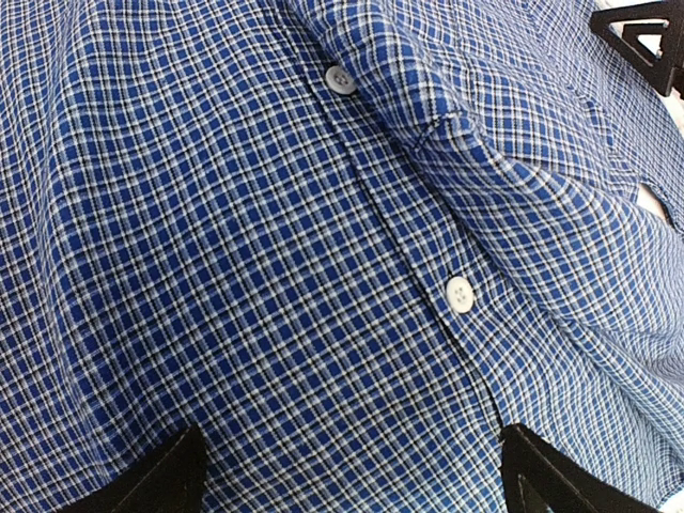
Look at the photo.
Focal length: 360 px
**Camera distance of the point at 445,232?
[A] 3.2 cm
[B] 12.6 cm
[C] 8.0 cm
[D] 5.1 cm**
[B] 12.6 cm

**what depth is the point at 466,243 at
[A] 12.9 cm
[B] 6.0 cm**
[A] 12.9 cm

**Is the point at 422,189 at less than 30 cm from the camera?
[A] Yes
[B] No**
[A] Yes

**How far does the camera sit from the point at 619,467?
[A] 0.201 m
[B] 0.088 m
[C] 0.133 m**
[C] 0.133 m

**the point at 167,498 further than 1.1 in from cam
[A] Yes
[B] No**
[A] Yes

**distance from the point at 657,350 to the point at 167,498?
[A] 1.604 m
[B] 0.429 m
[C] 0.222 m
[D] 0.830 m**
[C] 0.222 m

